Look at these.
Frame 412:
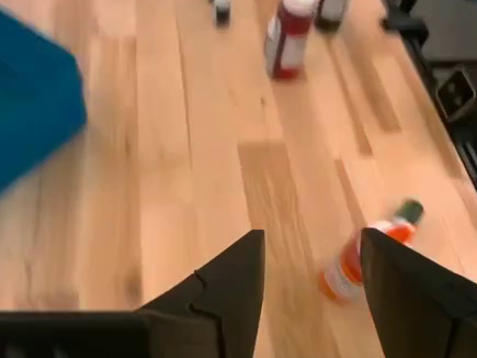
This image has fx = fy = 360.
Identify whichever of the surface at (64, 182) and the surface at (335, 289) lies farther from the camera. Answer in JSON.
{"answer": "surface at (64, 182)"}
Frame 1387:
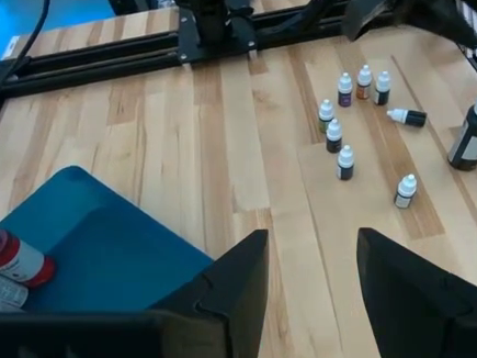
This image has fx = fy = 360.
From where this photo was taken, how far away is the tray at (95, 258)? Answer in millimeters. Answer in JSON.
{"answer_mm": 418}
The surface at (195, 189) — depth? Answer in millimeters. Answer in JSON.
{"answer_mm": 447}
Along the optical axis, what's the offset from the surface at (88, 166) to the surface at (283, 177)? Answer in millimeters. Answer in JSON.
{"answer_mm": -76}
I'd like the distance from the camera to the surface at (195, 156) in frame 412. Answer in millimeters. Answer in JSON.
{"answer_mm": 328}
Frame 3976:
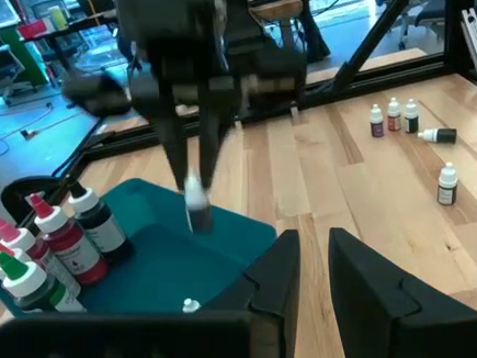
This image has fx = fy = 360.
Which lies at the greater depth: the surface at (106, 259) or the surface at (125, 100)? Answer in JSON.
{"answer": "surface at (106, 259)"}
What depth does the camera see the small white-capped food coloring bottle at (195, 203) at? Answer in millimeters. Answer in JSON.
{"answer_mm": 269}
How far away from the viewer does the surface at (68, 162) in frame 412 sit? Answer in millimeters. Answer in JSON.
{"answer_mm": 317}
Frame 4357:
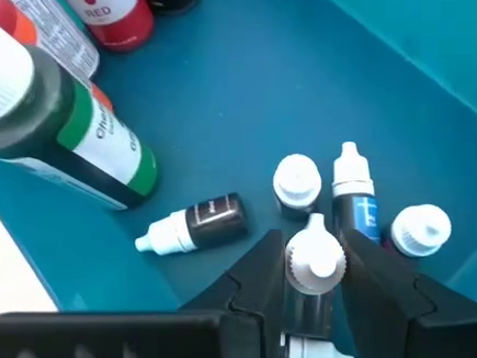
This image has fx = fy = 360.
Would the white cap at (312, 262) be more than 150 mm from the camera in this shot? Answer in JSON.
{"answer": false}
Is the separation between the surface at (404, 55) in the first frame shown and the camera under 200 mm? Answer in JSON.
{"answer": false}
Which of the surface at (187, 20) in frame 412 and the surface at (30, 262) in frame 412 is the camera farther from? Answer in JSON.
{"answer": "surface at (187, 20) in frame 412"}
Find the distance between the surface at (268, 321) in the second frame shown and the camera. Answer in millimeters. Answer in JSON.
{"answer_mm": 337}
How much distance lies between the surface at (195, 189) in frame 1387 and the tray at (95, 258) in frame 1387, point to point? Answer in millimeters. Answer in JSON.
{"answer_mm": 135}
